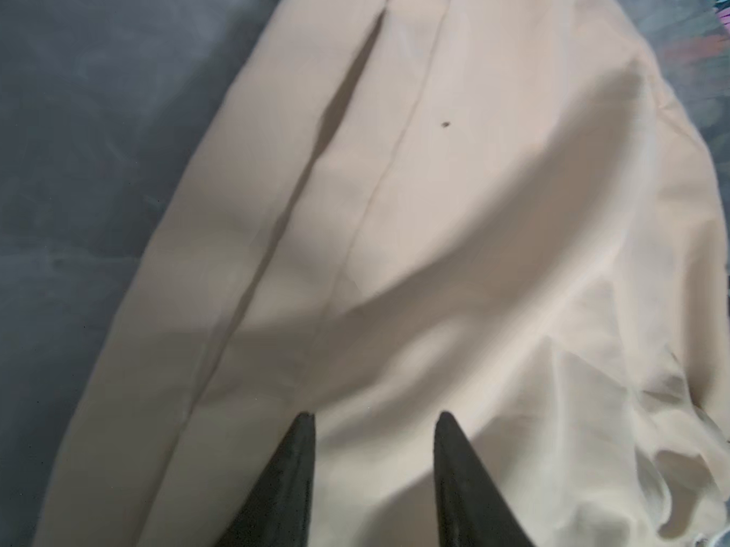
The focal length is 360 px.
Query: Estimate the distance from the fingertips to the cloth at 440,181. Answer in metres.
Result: About 0.076 metres
